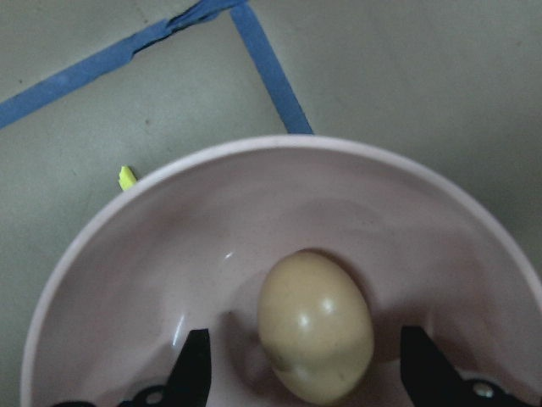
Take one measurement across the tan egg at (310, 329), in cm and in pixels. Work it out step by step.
Physical size ≈ 4.3 cm
Edges: (264, 349), (367, 306)
Size in pixels = √((367 - 264)² + (349 - 306)²) = 112 px
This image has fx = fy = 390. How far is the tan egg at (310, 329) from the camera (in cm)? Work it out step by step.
Depth = focal length · physical size / size in pixels = 390 · 4.3 / 112 = 15.0 cm
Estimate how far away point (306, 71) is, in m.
0.170
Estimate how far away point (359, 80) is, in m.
0.170
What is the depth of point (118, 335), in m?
0.140
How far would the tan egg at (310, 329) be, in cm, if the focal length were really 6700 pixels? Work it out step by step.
Depth = focal length · physical size / size in pixels = 6700 · 4.3 / 112 = 257.2 cm
